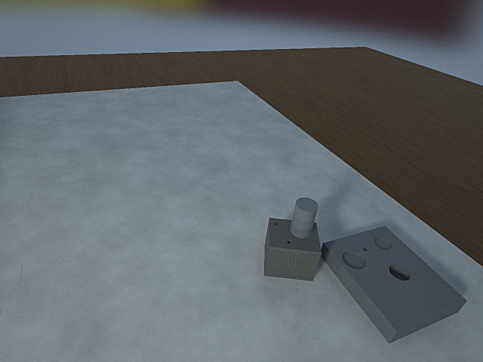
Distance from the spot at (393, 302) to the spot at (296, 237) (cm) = 13.1
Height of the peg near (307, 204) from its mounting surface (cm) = 4.4
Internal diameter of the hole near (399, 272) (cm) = 2.6
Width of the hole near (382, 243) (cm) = 2.3
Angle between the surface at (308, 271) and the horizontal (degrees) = 90
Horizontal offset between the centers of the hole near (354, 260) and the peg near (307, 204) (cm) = 7.6
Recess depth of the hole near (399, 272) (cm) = 1.5
